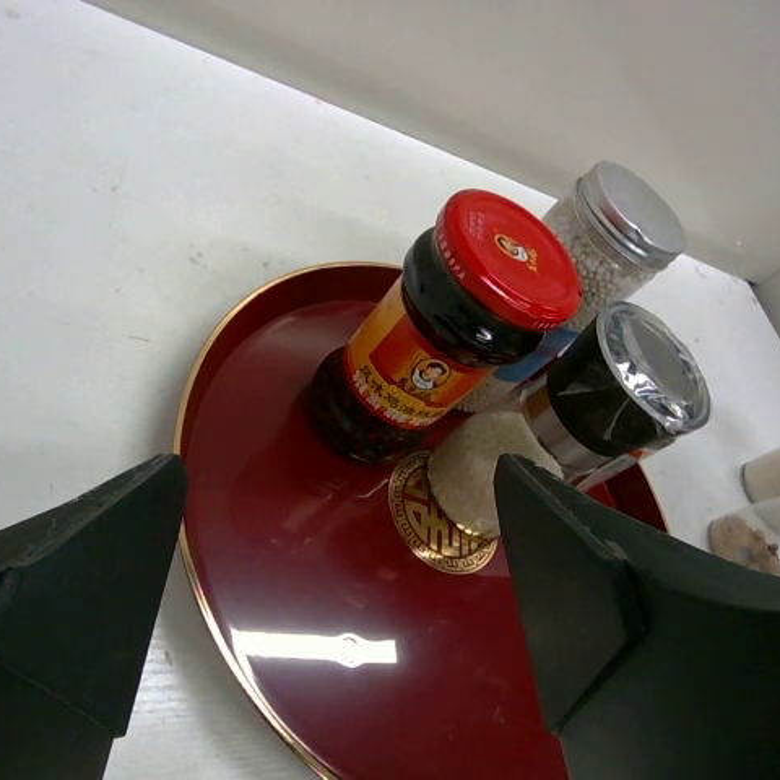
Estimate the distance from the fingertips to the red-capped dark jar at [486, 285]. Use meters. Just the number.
0.109
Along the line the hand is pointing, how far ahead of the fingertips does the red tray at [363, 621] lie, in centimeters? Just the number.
2.1
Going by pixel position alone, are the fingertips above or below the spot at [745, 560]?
above
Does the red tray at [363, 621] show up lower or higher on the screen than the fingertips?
lower
